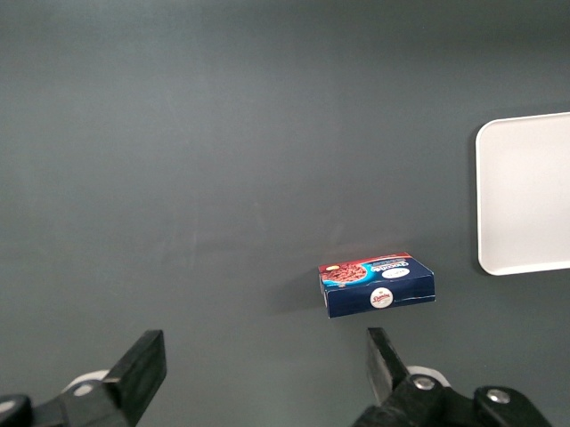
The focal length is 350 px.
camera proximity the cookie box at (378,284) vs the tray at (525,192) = cookie box
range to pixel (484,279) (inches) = 24.0
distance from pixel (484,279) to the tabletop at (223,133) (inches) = 20.5
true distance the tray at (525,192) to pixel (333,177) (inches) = 13.1
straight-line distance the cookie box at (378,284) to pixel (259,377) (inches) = 12.1
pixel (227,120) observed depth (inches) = 22.5
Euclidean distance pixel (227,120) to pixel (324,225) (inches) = 9.5
